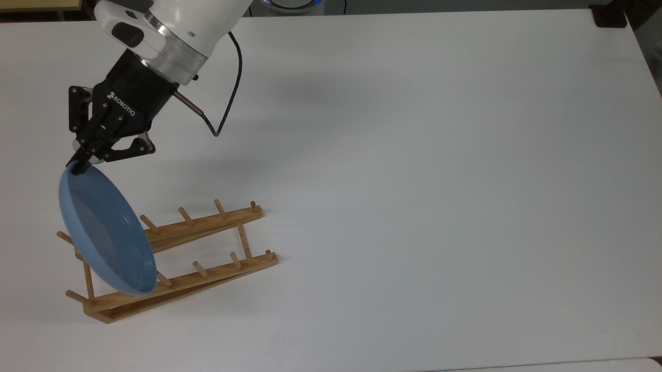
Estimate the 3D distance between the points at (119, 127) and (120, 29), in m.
0.125
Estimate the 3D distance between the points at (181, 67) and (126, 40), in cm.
6.7
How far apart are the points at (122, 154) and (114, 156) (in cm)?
1.1
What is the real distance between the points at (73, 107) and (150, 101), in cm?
10.5
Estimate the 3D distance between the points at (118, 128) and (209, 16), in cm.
18.4
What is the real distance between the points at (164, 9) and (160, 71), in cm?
7.2
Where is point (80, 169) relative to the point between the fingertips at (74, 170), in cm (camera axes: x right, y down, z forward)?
1.2, -0.1, -0.8
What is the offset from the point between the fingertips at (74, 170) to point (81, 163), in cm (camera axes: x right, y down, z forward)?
1.7, -0.9, -1.3
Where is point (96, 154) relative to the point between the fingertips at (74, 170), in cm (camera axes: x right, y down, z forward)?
3.7, -1.9, -1.7
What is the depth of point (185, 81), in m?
0.581
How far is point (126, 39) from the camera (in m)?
0.520
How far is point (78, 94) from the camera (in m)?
0.584
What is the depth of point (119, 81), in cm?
55.4
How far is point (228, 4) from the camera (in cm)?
54.4
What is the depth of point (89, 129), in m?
0.585
